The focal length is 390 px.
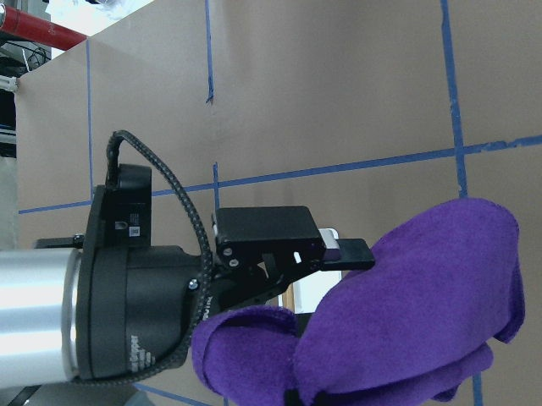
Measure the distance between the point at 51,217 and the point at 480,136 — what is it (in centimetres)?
104.3

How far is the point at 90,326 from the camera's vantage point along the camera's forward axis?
0.187m

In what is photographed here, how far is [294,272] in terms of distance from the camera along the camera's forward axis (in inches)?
9.36

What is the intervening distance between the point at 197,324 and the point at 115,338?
0.130ft

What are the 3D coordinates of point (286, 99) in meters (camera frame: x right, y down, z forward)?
(0.023, -0.164, 0.624)

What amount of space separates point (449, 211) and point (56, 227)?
1058 mm

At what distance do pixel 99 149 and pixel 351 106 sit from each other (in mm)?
639

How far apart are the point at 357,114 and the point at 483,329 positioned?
393mm

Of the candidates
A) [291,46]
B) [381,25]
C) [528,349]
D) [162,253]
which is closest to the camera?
[162,253]

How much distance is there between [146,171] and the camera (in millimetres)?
273

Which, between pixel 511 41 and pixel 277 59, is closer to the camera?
pixel 511 41

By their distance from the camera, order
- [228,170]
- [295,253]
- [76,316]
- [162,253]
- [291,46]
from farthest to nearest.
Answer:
[228,170], [291,46], [295,253], [162,253], [76,316]

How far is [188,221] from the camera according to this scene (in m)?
0.750

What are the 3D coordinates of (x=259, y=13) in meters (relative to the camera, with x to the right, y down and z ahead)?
(-0.021, -0.316, 0.657)

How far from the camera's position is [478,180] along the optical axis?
1.523 ft

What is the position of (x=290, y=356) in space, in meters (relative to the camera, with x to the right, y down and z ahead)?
(0.009, 0.075, 0.190)

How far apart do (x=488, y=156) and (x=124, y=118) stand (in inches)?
28.57

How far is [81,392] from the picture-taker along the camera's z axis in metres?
0.226

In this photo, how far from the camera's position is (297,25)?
2.013ft

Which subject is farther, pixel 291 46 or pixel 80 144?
pixel 80 144

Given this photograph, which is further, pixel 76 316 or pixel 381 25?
pixel 381 25

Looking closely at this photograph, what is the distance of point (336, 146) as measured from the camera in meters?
0.572

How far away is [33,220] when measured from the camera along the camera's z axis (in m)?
1.120
